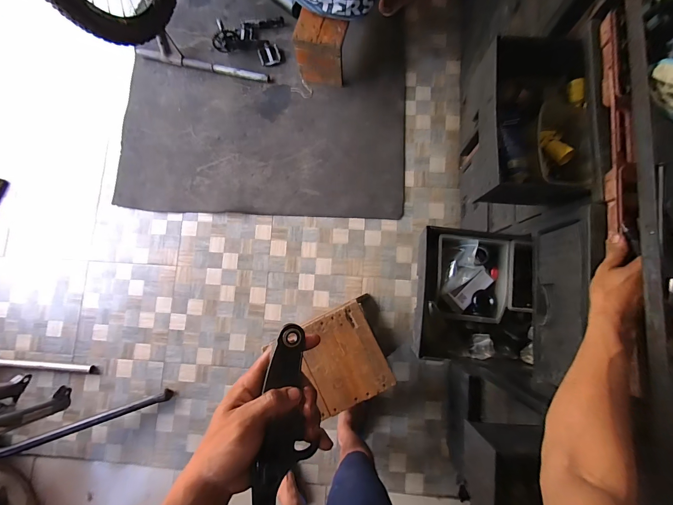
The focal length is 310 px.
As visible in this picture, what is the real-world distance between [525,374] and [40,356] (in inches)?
69.70

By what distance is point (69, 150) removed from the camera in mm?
1447

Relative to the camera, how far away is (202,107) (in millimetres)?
1410

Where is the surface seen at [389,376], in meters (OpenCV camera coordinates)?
(0.145, 0.342, 0.867)

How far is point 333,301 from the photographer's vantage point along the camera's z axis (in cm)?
130.4

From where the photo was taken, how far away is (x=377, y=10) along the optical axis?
141.1 centimetres

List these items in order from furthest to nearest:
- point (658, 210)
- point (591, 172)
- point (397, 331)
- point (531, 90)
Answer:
1. point (397, 331)
2. point (531, 90)
3. point (591, 172)
4. point (658, 210)

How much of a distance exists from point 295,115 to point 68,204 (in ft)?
3.567

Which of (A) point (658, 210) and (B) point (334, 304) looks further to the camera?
(B) point (334, 304)

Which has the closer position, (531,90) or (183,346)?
(531,90)

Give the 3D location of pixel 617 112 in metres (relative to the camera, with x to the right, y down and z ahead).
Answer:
(0.478, -0.240, 0.534)

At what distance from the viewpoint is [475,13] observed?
126.9 cm

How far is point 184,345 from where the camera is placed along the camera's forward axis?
51.75 inches

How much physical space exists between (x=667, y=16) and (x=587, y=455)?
58.8 cm

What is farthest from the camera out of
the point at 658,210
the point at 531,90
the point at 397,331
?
the point at 397,331

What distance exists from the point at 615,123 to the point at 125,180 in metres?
1.653

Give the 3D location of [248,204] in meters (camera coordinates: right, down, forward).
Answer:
(-0.380, -0.210, 1.361)

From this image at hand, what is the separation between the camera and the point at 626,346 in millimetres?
433

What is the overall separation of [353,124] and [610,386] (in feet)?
4.032

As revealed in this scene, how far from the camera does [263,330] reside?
1292 mm

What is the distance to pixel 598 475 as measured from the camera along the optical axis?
33.8 centimetres

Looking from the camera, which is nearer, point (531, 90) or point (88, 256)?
point (531, 90)

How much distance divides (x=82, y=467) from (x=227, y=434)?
1.526 metres
